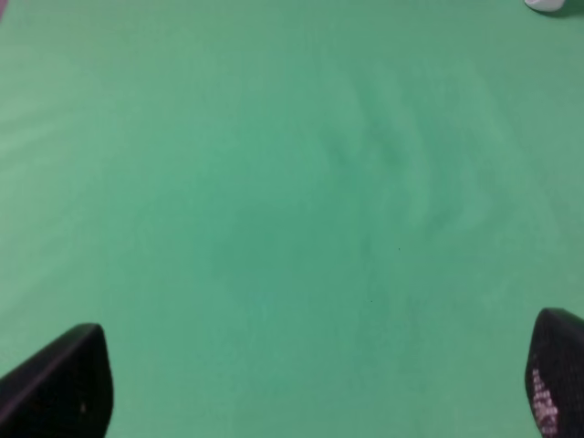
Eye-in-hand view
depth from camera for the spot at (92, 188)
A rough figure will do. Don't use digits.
Four hundred eleven millimetres
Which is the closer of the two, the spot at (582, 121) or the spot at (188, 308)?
The spot at (188, 308)
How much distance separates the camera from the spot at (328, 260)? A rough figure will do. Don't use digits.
Three hundred eighty-five millimetres
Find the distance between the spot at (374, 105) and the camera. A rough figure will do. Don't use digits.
Four hundred sixty-one millimetres
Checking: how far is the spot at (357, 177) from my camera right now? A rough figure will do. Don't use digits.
Four hundred twenty-three millimetres
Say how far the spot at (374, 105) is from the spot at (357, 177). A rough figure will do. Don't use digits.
Seventy-five millimetres
